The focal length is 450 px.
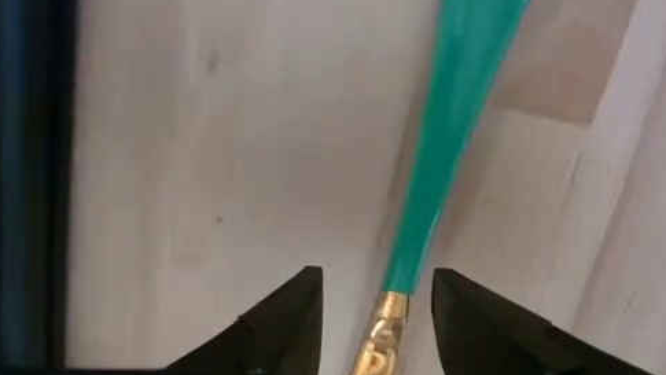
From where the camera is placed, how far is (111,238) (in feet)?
0.47

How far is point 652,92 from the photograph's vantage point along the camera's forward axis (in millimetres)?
117

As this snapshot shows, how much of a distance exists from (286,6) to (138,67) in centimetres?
4.7

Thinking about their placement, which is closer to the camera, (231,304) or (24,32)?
(24,32)

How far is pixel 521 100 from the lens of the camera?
12.1cm

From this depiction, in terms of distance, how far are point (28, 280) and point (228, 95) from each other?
0.09 meters

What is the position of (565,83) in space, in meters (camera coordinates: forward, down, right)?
(0.119, -0.027, 0.061)

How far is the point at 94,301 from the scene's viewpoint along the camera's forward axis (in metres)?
0.15

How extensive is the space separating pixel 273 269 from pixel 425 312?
4.9 centimetres

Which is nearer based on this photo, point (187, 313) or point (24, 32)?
point (24, 32)

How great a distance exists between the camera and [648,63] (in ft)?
0.38

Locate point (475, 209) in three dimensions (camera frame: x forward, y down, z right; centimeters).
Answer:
(12.8, 0.6, 4.1)

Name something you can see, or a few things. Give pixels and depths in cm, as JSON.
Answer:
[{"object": "lone utensil", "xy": [433, 223], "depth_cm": 12.9}]

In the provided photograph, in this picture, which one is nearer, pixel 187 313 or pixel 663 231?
pixel 663 231

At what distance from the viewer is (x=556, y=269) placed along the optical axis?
12.9cm

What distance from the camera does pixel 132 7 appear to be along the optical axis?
12.8 centimetres

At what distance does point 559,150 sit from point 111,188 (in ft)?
0.44

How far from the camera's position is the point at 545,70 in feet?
0.39
